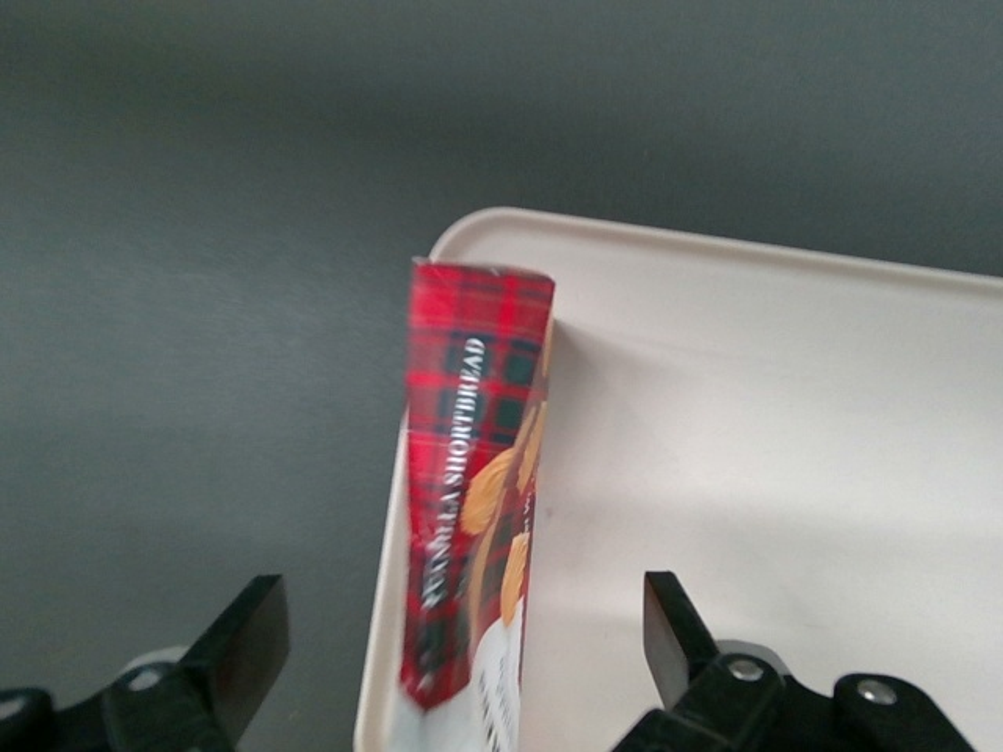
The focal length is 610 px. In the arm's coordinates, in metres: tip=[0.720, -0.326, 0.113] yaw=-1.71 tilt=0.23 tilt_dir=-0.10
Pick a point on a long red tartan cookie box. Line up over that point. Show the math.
Long red tartan cookie box: at (470, 502)
Where the gripper would land: (460, 578)
Offset right in the image ≈ 0.003 m
Offset up in the image ≈ 0.021 m
Image right, in the arm's axes = (cos(yaw), sin(yaw)) = (cos(-1.71), sin(-1.71)) = (-0.139, -0.990)
Image up, in the arm's axes = (-sin(yaw), cos(yaw)) = (0.990, -0.139)
Move = offset right · image right + offset up · image up = 0.003 · (-0.139, -0.990) + 0.021 · (0.990, -0.139) = (0.020, -0.006) m
Target = tip + move = (0.720, -0.326) + (0.020, -0.006) = (0.740, -0.332) m
Length of the move = √(0.020² + (-0.006)²) = 0.021 m
Lined up before moving (within 0.02 m)? 0.021 ≥ 0.02, so no
